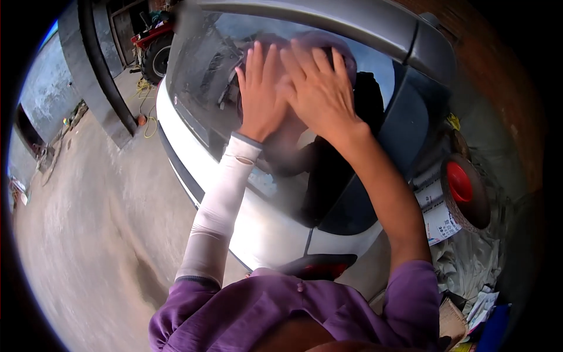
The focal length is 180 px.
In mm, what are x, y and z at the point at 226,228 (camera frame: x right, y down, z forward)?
(-104, 96, 315)

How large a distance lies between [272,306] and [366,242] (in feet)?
1.34

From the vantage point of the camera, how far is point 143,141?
1.69 m

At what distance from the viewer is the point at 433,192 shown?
127.7cm

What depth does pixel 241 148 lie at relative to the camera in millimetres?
293

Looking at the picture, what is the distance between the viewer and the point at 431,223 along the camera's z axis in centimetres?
111.5

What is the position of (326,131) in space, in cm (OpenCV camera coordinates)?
(6.1, -6.3, 23.7)

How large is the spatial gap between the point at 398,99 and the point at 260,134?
234 mm

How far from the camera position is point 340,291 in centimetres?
25.2

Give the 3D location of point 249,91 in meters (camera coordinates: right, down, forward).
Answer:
(-0.057, -0.148, 0.281)

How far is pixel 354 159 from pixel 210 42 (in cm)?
41.2

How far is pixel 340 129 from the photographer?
0.742 ft

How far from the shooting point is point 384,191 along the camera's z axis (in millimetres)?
226

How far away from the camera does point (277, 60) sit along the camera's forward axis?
0.24 m

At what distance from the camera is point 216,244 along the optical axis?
0.955 ft

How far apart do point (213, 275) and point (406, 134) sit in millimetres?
379
